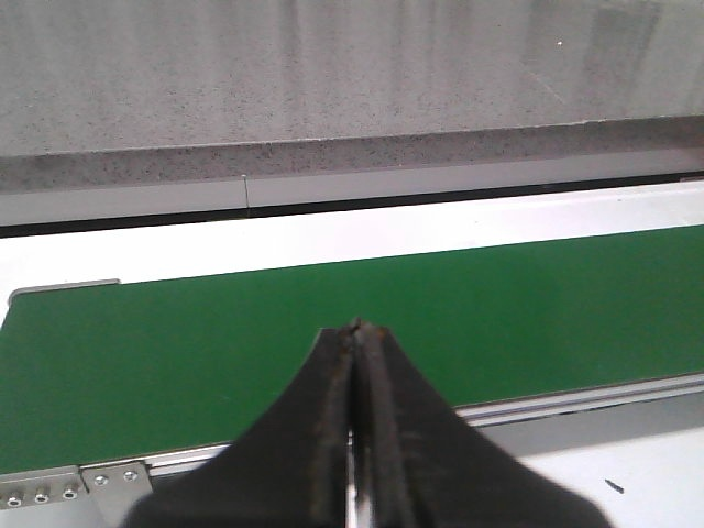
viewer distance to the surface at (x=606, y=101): 63.7cm
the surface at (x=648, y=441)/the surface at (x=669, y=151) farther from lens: The surface at (x=669, y=151)
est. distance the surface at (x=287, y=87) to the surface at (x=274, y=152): 13.5cm
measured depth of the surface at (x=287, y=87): 65.1cm
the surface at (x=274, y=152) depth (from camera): 55.3cm
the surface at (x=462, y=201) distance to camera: 63.9cm
